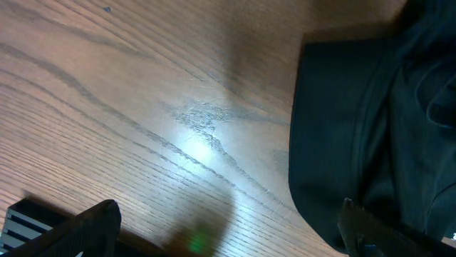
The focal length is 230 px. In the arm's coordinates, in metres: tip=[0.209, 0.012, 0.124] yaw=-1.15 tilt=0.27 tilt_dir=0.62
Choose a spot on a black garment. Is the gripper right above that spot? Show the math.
Black garment: at (372, 138)
Going straight down, the gripper lands at: (236, 136)
Gap right in the image ≈ 0.131 m
Gap up in the image ≈ 0.003 m
Image right, in the arm's axes = (cos(yaw), sin(yaw)) = (cos(-1.15), sin(-1.15)) = (0.408, -0.913)
Image up, in the arm's axes = (-sin(yaw), cos(yaw)) = (0.913, 0.408)
Move = gap right · image right + gap up · image up = 0.131 · (0.408, -0.913) + 0.003 · (0.913, 0.408) = (0.056, -0.118) m
New position = tip + move = (0.209, 0.012) + (0.056, -0.118) = (0.265, -0.106) m
Length of the move = √(0.056² + (-0.118)²) = 0.131 m
Lined up (within 0.02 m)? 0.131 ≥ 0.02, so no
